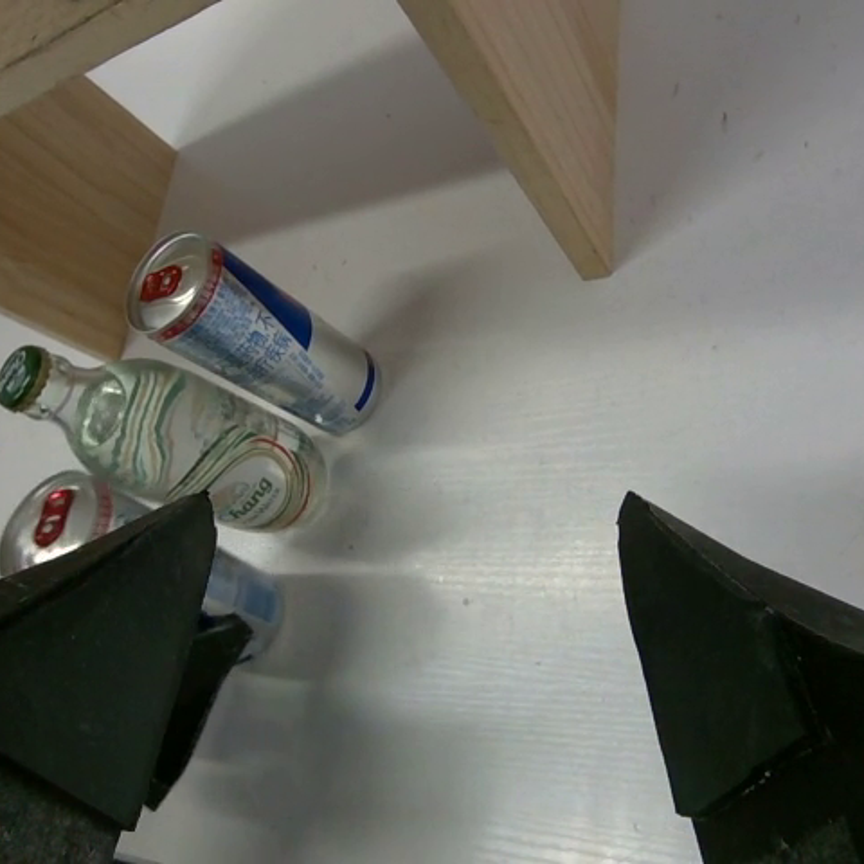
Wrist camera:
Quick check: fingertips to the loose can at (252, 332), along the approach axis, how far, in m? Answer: 0.156 meters.
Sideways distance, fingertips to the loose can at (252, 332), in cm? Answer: 8.0 centimeters left.
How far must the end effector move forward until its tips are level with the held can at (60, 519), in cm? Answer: 7.0 centimeters.
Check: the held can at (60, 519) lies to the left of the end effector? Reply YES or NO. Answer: YES.
